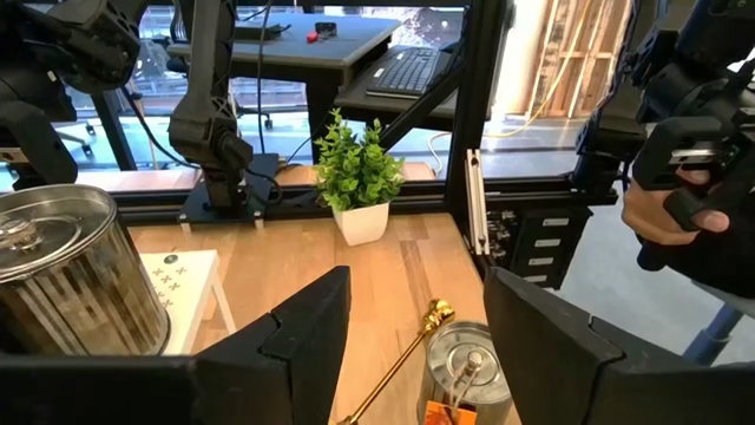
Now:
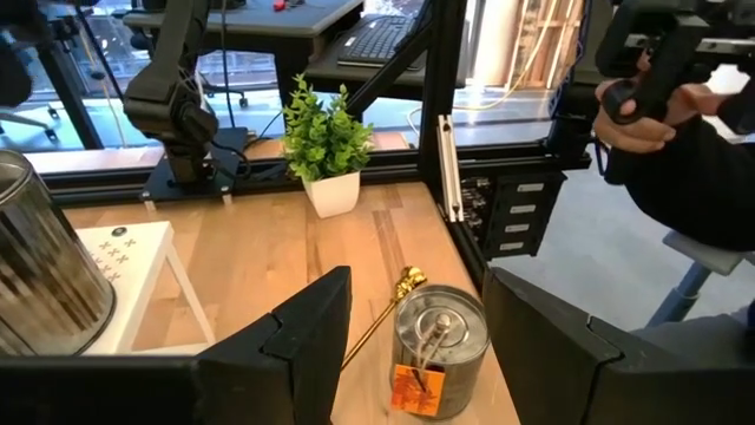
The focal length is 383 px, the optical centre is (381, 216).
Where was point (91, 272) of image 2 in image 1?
[153, 300]
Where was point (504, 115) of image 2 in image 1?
[524, 143]
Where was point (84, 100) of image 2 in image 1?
[120, 119]
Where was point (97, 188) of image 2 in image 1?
[137, 208]
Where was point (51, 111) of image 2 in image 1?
[88, 128]
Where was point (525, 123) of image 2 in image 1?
[546, 151]
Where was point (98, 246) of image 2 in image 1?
[152, 272]
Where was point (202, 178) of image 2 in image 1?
[236, 203]
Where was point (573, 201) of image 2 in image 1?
[598, 235]
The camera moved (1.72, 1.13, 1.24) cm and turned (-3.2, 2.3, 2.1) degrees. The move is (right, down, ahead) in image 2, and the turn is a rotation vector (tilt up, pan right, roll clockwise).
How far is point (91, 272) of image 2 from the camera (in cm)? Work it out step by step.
Match in image 1: (153, 300)
Lens distortion: small
With the camera's turn undone = (153, 300) rotated by (3.2, -2.3, -2.1) degrees = (137, 288)
Disparity in x = 137 − 91 = 46 px
Pixels from centre = 137 − 381 = -244 px
Depth = (focal length × move right − pixels from centre × move ahead) / disparity = (383 × 1.72 − (-244) × 1.24) / 46 = (658.76 − (-302.56)) / 46 = 961.32 / 46 = 20.9 cm
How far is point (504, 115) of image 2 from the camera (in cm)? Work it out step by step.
Match in image 1: (524, 143)
Lens distortion: small
With the camera's turn undone = (524, 143) rotated by (3.2, -2.3, -2.1) degrees = (505, 117)
Disparity in y = 117 − 115 = 2 px, too small to triangulate
Estimated depth ≈ 295.3 cm
